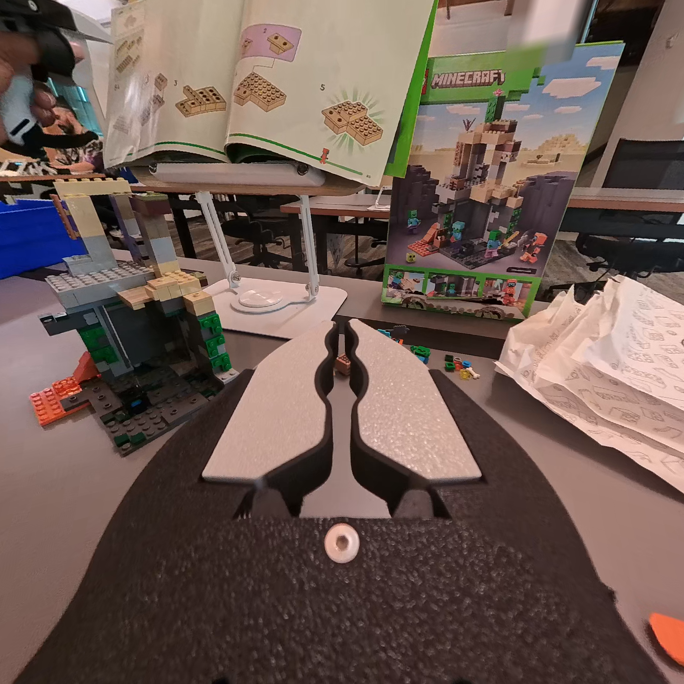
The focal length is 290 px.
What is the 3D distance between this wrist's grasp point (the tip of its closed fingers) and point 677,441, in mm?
247

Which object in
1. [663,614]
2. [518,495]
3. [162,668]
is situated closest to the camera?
[162,668]

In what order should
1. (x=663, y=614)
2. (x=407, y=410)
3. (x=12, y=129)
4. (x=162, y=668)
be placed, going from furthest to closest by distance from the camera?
(x=12, y=129) → (x=663, y=614) → (x=407, y=410) → (x=162, y=668)

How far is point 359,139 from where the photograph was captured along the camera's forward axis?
0.26 meters

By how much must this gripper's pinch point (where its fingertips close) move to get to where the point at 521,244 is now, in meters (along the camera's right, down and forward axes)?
(0.210, -0.106, 0.191)

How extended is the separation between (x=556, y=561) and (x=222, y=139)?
15.40 inches

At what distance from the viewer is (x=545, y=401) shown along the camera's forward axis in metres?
0.23

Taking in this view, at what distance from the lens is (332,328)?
0.12m

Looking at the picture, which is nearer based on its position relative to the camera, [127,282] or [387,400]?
[387,400]

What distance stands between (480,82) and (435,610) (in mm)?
404

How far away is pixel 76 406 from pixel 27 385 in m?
0.08

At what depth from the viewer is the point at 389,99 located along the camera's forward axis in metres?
0.26

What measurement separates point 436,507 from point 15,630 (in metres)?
0.20

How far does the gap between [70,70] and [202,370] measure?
1.000ft

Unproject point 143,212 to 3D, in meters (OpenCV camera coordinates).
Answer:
(-0.145, -0.095, 0.210)

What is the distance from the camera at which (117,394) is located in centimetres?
22.8

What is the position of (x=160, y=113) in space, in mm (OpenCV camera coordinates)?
(-190, -239, 301)

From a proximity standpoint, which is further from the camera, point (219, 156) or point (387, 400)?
point (219, 156)

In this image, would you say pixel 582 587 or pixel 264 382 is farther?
pixel 264 382

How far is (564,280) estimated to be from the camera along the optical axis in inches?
94.87

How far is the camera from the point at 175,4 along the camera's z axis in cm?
29.9

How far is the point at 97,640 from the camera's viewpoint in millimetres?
40

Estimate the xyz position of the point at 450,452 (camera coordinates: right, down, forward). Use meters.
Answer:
(0.026, 0.027, 0.069)

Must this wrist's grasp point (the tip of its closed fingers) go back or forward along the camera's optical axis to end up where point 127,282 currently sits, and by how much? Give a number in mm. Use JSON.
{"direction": "forward", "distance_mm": 93}

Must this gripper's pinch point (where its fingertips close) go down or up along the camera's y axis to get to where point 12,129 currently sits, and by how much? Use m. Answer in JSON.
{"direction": "up", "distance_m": 0.189}

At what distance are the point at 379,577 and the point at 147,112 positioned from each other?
45.0 centimetres

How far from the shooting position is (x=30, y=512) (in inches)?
6.72
